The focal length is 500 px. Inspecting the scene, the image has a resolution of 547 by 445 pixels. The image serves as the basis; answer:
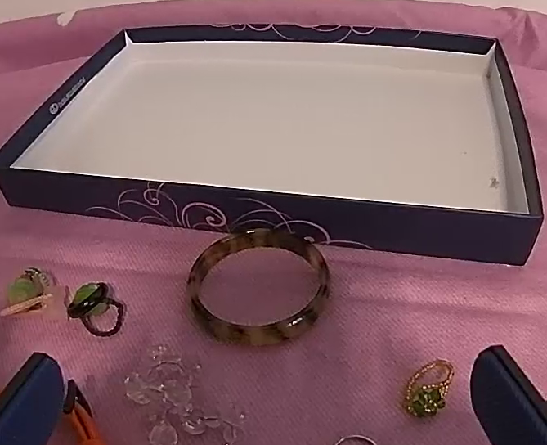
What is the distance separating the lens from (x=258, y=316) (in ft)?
0.684

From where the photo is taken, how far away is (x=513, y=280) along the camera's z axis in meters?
0.208

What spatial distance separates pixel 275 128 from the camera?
307 mm

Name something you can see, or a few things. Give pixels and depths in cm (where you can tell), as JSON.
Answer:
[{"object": "brown bangle", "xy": [253, 329]}, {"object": "green stone", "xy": [428, 386], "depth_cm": 17.2}, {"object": "navy box", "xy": [262, 216], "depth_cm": 23.2}, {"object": "clear crystal bracelet", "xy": [180, 428]}]

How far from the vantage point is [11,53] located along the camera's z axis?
0.481m

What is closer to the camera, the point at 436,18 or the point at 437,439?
the point at 437,439

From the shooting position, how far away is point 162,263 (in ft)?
0.774

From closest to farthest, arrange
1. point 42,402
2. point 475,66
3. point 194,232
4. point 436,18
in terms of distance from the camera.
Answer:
1. point 42,402
2. point 194,232
3. point 475,66
4. point 436,18

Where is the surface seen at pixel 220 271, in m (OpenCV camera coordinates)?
(-0.024, 0.022, 0.230)

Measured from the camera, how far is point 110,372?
19.1 cm

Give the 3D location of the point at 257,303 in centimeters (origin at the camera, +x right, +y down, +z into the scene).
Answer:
(-0.7, 3.5, 21.4)

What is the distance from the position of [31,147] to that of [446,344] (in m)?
0.268

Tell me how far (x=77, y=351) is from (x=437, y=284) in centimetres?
15.9

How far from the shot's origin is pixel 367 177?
0.267 meters

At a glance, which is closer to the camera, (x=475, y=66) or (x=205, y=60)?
(x=475, y=66)

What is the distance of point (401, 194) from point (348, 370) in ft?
0.353

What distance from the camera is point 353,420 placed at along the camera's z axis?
0.168 m

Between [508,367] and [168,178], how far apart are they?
0.226 m
